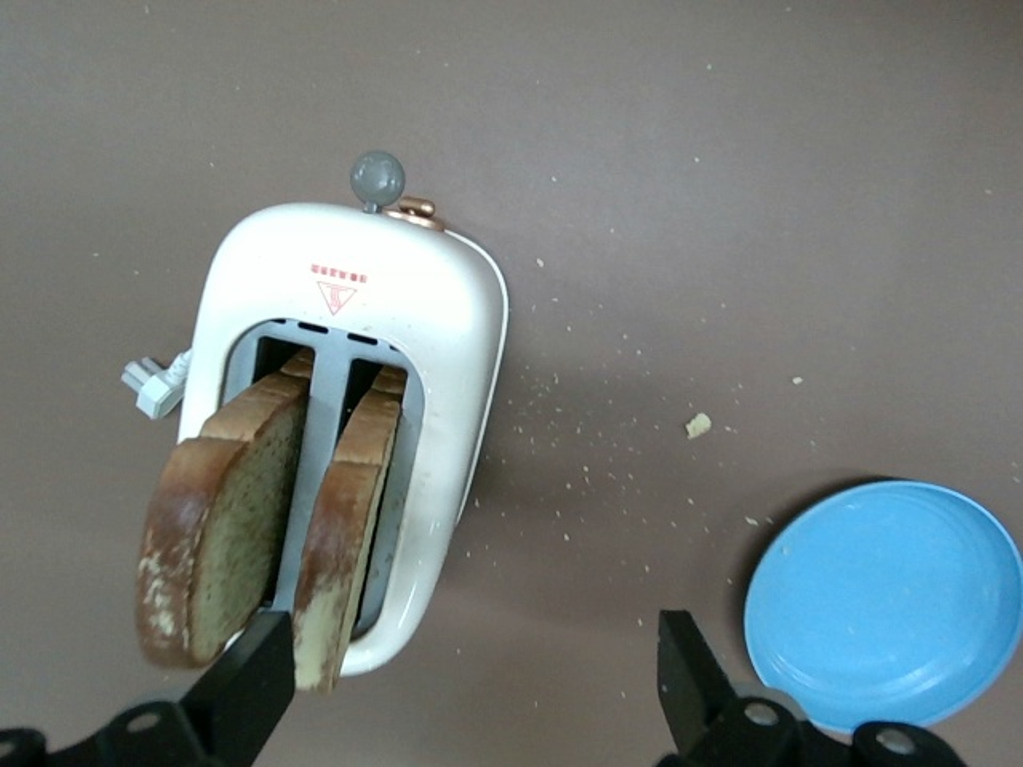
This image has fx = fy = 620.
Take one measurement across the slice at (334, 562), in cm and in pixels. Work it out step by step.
True size ≈ 12.5 cm
Opposite edges: (307, 689), (372, 384)
Size in the image = sqrt((372 - 307)^2 + (689 - 384)^2) = 312 px
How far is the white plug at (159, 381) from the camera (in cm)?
41.7
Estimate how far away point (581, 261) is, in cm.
41.2
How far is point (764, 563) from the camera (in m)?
0.440
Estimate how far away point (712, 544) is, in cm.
45.0
